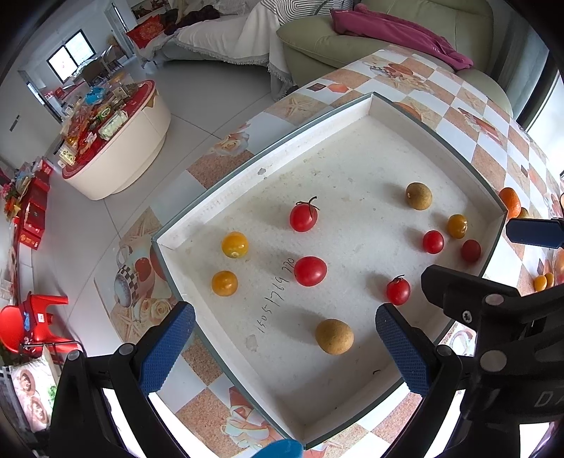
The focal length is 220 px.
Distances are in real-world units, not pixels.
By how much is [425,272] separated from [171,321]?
0.394 ft

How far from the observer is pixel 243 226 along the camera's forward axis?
0.192 m

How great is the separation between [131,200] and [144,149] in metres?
0.291

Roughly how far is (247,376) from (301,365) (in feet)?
0.140

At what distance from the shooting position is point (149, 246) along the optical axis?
200 millimetres

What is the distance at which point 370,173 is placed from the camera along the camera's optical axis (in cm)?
19.7

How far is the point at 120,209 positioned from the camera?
971mm

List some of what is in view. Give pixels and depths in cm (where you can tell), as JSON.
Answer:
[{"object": "shallow white tray", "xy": [225, 183], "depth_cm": 17.9}, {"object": "red stool", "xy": [31, 323]}, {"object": "green sofa", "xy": [352, 38]}, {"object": "round cluttered coffee table", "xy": [116, 140], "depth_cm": 69.9}]

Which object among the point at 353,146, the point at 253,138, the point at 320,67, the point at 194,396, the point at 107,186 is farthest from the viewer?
the point at 107,186

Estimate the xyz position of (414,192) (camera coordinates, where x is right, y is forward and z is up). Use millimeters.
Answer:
(115, 164, 42)

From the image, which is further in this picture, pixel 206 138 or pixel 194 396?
pixel 206 138

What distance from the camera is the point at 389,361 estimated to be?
0.140 metres

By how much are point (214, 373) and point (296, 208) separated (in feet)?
0.506

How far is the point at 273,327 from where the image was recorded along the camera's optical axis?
0.159m

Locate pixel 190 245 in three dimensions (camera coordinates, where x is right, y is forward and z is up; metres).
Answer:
(-0.089, 0.193, -0.004)

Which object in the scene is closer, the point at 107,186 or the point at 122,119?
the point at 122,119

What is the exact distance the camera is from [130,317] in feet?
0.572

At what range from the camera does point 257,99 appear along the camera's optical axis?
1.100 metres
